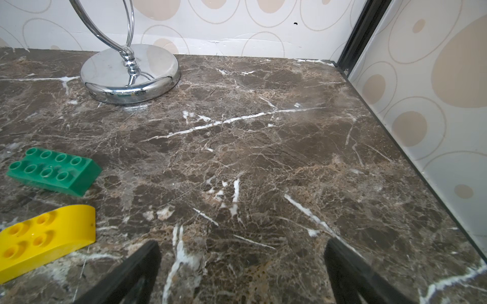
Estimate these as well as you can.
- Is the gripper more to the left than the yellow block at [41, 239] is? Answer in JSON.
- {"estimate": false}
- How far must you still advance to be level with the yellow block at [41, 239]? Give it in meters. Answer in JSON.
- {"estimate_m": 0.025}
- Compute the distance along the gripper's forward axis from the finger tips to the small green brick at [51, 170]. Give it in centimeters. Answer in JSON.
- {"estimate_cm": 7.3}
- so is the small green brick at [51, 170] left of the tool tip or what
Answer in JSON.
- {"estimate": true}
